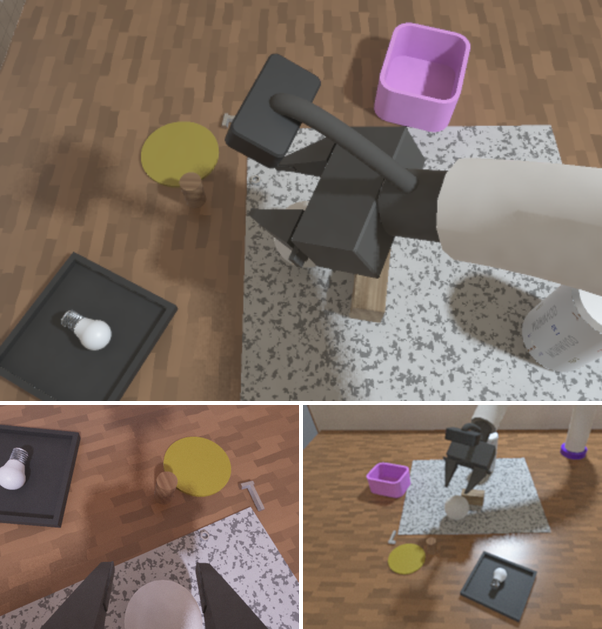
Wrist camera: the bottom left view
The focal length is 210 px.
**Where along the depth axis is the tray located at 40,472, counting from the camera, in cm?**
That's 26.3 centimetres.

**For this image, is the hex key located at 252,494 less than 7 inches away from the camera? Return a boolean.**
False

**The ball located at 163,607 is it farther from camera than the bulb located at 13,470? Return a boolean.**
False

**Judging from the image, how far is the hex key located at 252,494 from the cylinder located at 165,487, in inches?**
About 4.7 inches apart.

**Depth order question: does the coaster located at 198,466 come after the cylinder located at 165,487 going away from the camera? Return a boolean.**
True

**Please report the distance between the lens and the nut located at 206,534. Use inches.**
I'd say 9.7 inches.

